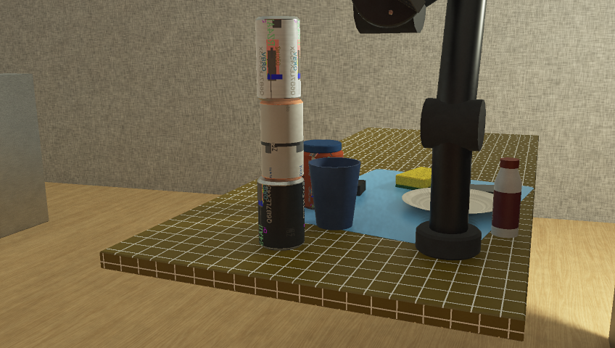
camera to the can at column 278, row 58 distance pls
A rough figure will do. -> 821 mm
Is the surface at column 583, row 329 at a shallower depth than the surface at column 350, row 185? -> No
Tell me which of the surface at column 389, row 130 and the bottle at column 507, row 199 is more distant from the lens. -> The surface at column 389, row 130
